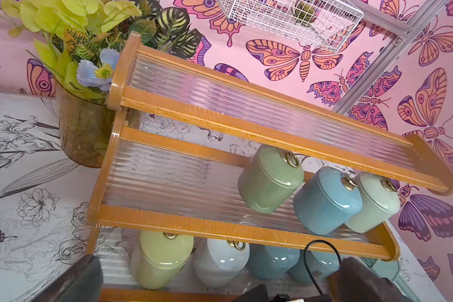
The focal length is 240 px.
Suppose a hand presses on the camera-view left side of the yellow-green canister at (x=163, y=250) and shoves it sideways; will the yellow-green canister at (x=163, y=250) go toward the gripper or away from the gripper?
Toward the gripper.

Which side edge of the image does the yellow-green canister at (x=163, y=250) manage to be nearer to than the green canister at (x=272, y=176), left or right?
Left.

Turn the photo upside down with a half-turn. Is the white canister at (x=221, y=257) then to the left or right of the light blue canister at (x=328, y=201)?
Right.

Which word, right or left, makes 'the green canister at (x=272, y=176) is not to the ___ of the gripper' false from the camera's view?
Right.

